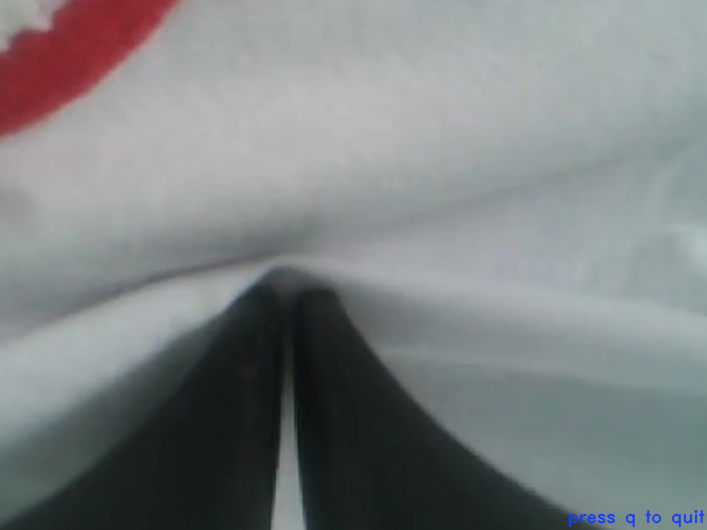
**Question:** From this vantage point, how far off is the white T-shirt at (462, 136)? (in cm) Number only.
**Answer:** 11.7

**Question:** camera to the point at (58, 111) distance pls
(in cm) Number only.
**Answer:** 9.2

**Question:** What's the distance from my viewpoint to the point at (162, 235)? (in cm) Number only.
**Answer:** 10.4

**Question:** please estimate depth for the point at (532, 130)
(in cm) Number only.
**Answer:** 12.0

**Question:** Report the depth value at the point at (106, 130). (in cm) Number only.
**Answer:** 9.8

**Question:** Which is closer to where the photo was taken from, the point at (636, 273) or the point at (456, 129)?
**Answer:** point at (456, 129)

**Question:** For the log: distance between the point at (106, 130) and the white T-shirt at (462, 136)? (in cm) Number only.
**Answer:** 5.0

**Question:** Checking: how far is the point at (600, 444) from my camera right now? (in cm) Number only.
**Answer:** 15.3

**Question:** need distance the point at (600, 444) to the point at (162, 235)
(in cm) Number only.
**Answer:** 9.1

